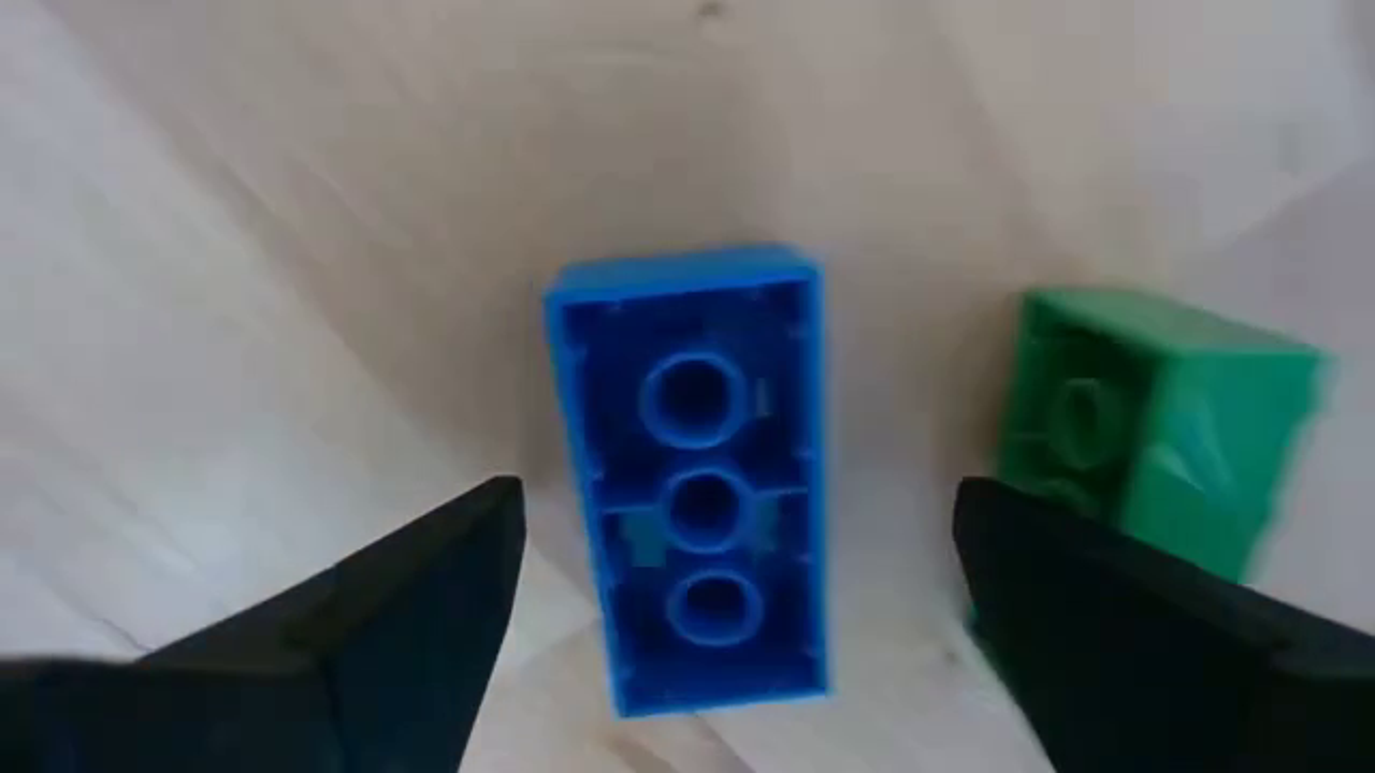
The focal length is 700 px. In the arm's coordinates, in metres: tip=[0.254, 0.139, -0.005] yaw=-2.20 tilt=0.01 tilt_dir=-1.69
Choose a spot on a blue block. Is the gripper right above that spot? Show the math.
Blue block: pixel (692, 484)
Spot straight below the gripper: (751, 501)
Gap right in the image ~ -0.010 m
Gap up in the image ~ 0.007 m
Image right, in the arm's axes = (cos(yaw), sin(yaw)) = (cos(-2.20), sin(-2.20)) = (-0.589, -0.808)
Image up, in the arm's axes = (-sin(yaw), cos(yaw)) = (0.808, -0.589)
Move = gap right * image right + gap up * image up = -0.010 * (-0.589, -0.808) + 0.007 * (0.808, -0.589) = (0.012, 0.004) m
Goal = tip + move = (0.254, 0.139) + (0.012, 0.004) = (0.266, 0.143) m
Length of the move = sqrt(0.012**2 + 0.004**2) = 0.013 m
Lined up (within 0.02 m)? 0.013 < 0.02, so yes
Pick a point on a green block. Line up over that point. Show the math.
Green block: pixel (1150, 419)
Spot straight below the gripper: (751, 501)
Gap right in the image ~ 0.043 m
Gap up in the image ~ 0.024 m
Image right, in the arm's axes = (cos(yaw), sin(yaw)) = (cos(-2.20), sin(-2.20)) = (-0.589, -0.808)
Image up, in the arm's axes = (-sin(yaw), cos(yaw)) = (0.808, -0.589)
Move = gap right * image right + gap up * image up = 0.043 * (-0.589, -0.808) + 0.024 * (0.808, -0.589) = (-0.006, -0.049) m
Goal = tip + move = (0.254, 0.139) + (-0.006, -0.049) = (0.248, 0.090) m
Length of the move = sqrt((-0.006)**2 + (-0.049)**2) = 0.049 m
Lined up already (within 0.02 m)? 0.049 >= 0.02, so no
